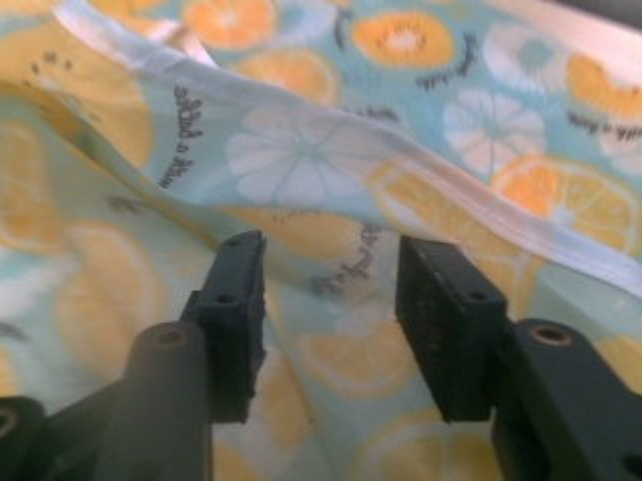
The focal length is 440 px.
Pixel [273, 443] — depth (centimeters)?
about 9.6 centimeters

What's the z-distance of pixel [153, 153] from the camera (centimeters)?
about 15.0 centimeters

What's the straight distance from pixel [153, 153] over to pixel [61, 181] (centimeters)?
about 3.9 centimeters

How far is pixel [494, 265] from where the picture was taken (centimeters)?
about 13.4 centimeters

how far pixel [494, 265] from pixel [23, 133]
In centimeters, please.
about 17.4 centimeters

